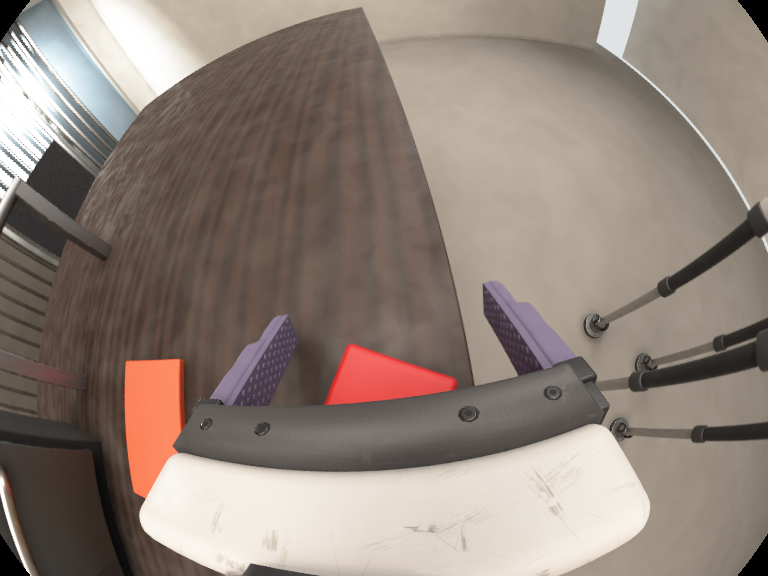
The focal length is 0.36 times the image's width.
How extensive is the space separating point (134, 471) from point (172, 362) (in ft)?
0.446

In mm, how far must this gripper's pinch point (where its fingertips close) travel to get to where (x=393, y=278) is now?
36

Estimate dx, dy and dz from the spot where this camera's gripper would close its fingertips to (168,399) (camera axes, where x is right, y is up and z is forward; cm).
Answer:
(-17.9, -7.7, 1.3)

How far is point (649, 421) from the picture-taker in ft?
2.094

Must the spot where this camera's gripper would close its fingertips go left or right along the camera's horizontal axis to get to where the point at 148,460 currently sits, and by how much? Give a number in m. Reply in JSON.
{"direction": "left", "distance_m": 0.212}

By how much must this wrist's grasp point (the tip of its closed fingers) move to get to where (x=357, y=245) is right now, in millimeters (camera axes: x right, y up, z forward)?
(-20, 45, 43)

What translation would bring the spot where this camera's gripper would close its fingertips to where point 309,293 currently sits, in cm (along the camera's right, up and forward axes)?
(-5.3, 1.1, 3.5)

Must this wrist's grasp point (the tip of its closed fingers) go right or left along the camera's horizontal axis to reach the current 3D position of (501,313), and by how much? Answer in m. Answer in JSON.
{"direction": "right", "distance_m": 0.052}

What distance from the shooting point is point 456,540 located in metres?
0.029

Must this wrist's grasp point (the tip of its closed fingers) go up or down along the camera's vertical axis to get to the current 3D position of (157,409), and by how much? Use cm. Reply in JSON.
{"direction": "down", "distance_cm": 8.9}

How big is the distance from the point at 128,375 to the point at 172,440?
3.75 inches

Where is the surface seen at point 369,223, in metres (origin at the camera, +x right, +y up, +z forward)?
(-0.011, 0.048, 0.200)

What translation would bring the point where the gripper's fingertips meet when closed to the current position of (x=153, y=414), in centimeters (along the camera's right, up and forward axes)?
(-20.2, -9.5, 1.0)

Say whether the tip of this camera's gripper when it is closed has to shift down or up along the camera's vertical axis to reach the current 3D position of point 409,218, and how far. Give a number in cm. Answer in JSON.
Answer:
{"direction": "up", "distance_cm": 6.6}

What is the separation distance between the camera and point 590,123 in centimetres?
122.2

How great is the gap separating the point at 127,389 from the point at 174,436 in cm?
9.1

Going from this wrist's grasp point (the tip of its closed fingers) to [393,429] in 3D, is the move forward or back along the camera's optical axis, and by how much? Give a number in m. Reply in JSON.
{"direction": "back", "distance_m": 0.098}

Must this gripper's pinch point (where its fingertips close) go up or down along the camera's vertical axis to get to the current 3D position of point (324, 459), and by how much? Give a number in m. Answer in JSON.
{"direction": "down", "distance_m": 0.021}

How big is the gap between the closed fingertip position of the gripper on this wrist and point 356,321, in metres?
0.029

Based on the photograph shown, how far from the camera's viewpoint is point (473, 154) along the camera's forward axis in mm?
1211
